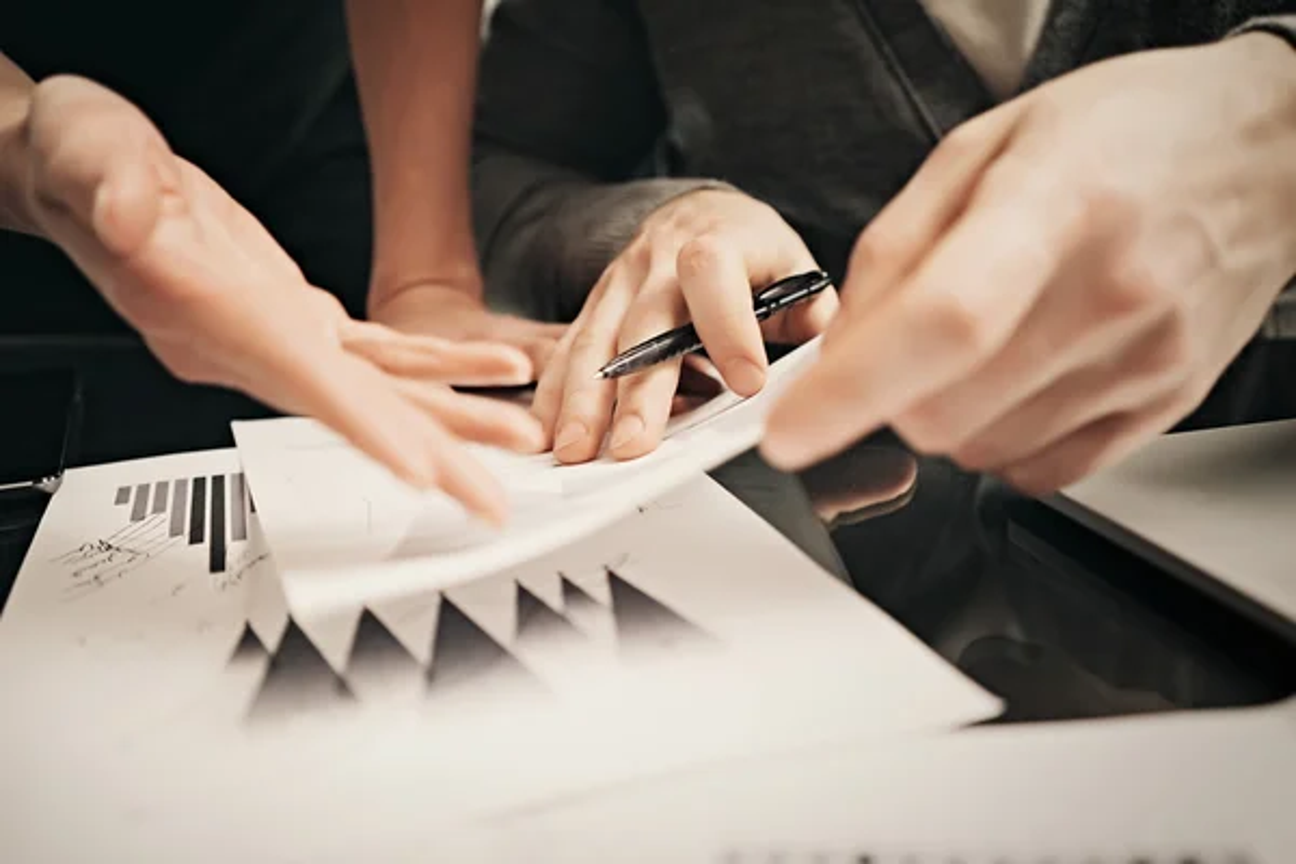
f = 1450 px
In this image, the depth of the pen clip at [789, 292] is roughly 0.739 m.
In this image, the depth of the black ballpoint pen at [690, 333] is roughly 0.704 m.
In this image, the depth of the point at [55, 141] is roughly 0.551 m.
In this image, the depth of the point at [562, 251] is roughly 0.946 m.
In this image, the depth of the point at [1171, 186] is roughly 0.535 m.
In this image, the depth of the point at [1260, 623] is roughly 0.525 m.
